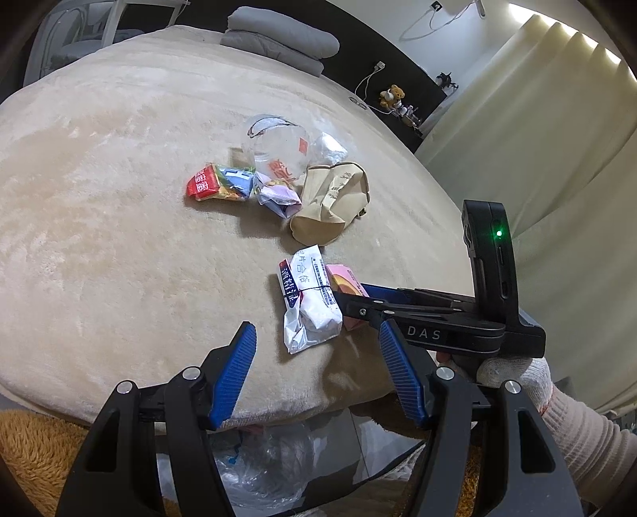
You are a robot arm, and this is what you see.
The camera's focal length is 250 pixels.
Query: What's the distance to pixel <228, 158> from the camera position, in cm?
Result: Roughly 25.6 centimeters
Query: Estimate, in the real 3D scene, the distance from pixel <520, 205> to pixel <228, 158>. Use cm.
Result: Roughly 154.7 centimeters
Query: How far is pixel <283, 271> located from pixel <464, 362>, in cm?
Result: Roughly 16.2 centimeters
Query: Pixel <283, 271> closer than pixel <520, 205>?
Result: Yep
Query: Check if pixel <464, 362> is closer to camera than pixel <457, 391>.
Result: Nope
Query: Depth to pixel <123, 251>, please. Use cm.
Result: Roughly 14.0 centimeters
Query: Depth of pixel <447, 349> from the viewer, in cm?
Result: Roughly 12.9 centimeters
